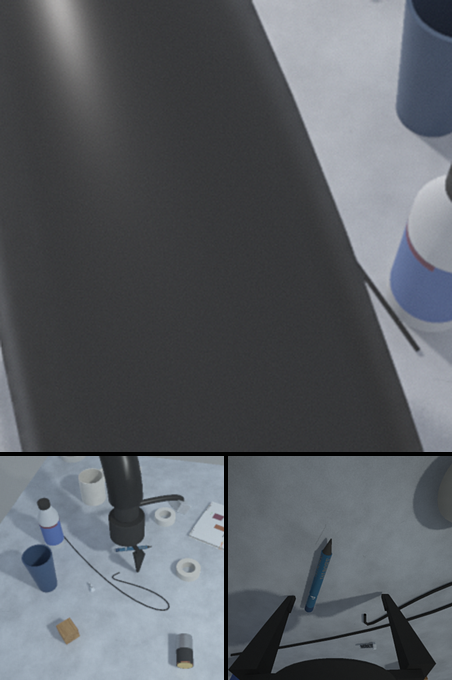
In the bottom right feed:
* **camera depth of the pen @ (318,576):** 137 millimetres
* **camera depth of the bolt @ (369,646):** 230 millimetres
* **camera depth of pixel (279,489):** 102 millimetres
